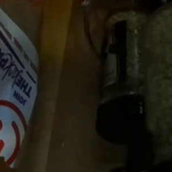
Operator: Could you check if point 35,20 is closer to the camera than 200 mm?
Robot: no
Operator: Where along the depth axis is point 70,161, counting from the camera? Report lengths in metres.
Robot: 0.35 m
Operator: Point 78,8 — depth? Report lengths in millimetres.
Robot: 424 mm
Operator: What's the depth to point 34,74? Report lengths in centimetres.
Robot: 29 cm
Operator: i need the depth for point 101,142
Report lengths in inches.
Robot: 14 in
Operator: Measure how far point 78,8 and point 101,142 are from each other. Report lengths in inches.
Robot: 6 in
